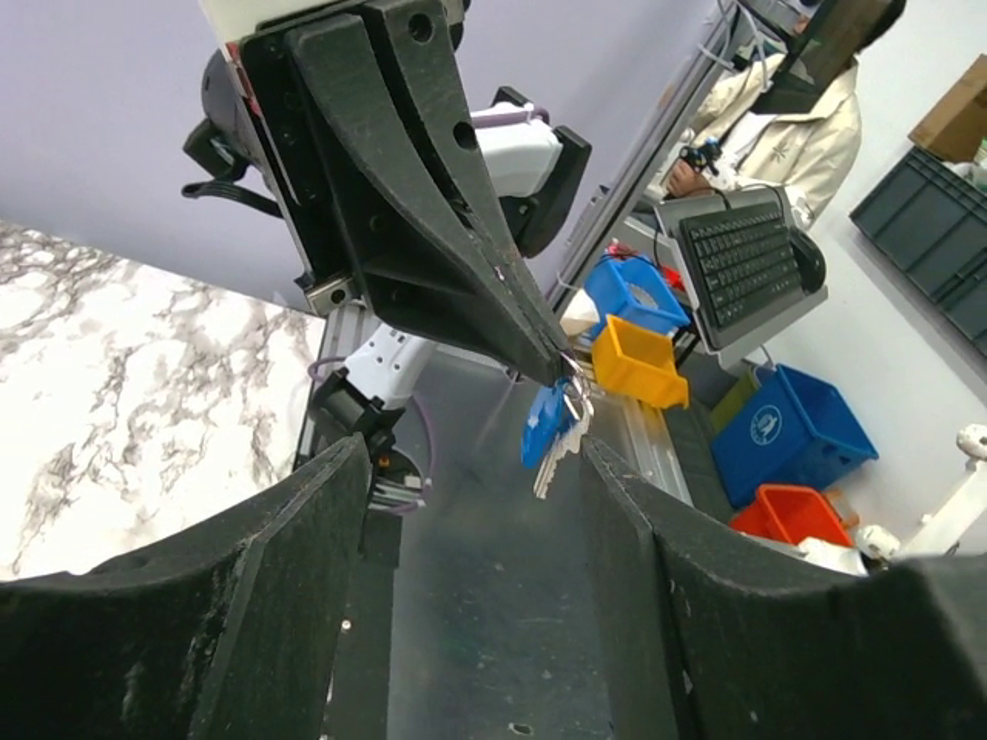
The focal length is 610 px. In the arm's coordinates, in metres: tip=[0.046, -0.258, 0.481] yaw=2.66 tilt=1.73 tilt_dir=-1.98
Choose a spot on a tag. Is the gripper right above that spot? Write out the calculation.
Tag: pixel (543, 426)
Going straight down, the gripper lands: below the picture
Error right in the picture ~ 0.034 m
Error up in the picture ~ 0.045 m
Picture right, in the arm's axes = (cos(yaw), sin(yaw)) = (cos(2.66), sin(2.66)) = (-0.886, 0.463)
Picture up, in the arm's axes = (-sin(yaw), cos(yaw)) = (-0.463, -0.886)
Move = error right * picture right + error up * picture up = 0.034 * (-0.886, 0.463) + 0.045 * (-0.463, -0.886) = (-0.051, -0.024) m
Goal = tip + move = (0.046, -0.258) + (-0.051, -0.024) = (-0.005, -0.282) m
Distance to move = sqrt((-0.051)**2 + (-0.024)**2) = 0.056 m
Lined up (within 0.02 m)? 0.056 >= 0.02, so no
